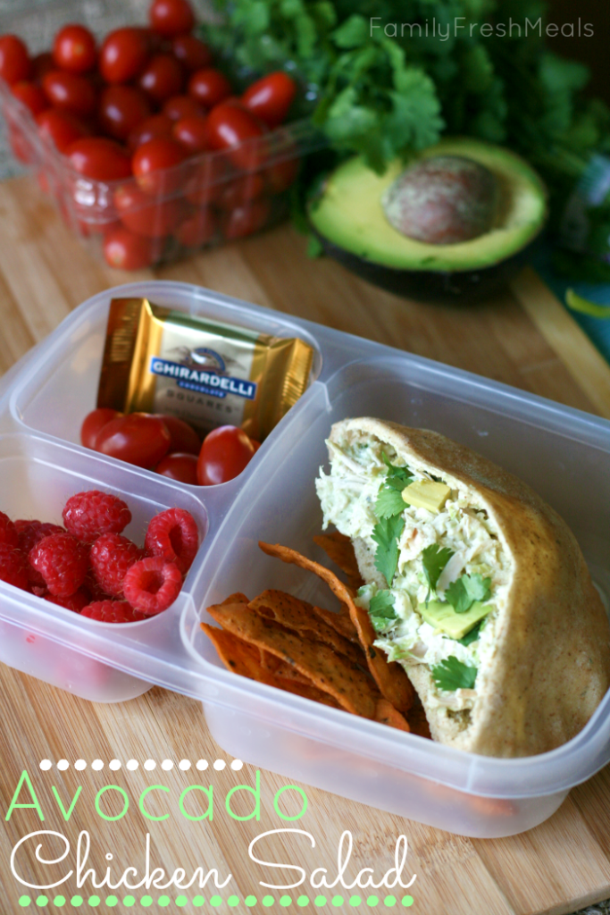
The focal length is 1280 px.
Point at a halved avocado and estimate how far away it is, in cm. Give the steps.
Location: (421, 260)
Endpoints: (314, 230), (543, 225)
Size in pixels = √((543 - 314)² + (230 - 225)²) = 229 px
True size ≈ 8.4 cm
Distance = focal length × true size / size in pixels = 1280 × 8.4 / 229 = 47.0 cm
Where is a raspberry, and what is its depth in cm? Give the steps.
Location: (96, 515)
Endpoints: (63, 516), (130, 513)
Size in pixels = √((130 - 63)² + (516 - 513)²) = 67 px
True size ≈ 2.0 cm
Distance = focal length × true size / size in pixels = 1280 × 2.0 / 67 = 38.2 cm
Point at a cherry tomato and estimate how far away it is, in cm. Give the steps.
Location: (135, 440)
Endpoints: (96, 439), (169, 440)
Size in pixels = √((169 - 96)² + (440 - 439)²) = 73 px
True size ≈ 2.3 cm
Distance = focal length × true size / size in pixels = 1280 × 2.3 / 73 = 40.3 cm
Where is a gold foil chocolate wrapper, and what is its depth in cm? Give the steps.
Location: (199, 368)
Endpoints: (104, 349), (304, 390)
Size in pixels = √((304 - 104)² + (390 - 349)²) = 204 px
True size ≈ 6.8 cm
Distance = focal length × true size / size in pixels = 1280 × 6.8 / 204 = 42.7 cm
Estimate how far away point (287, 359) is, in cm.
42.0
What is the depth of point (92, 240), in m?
0.489
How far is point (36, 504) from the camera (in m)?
0.399
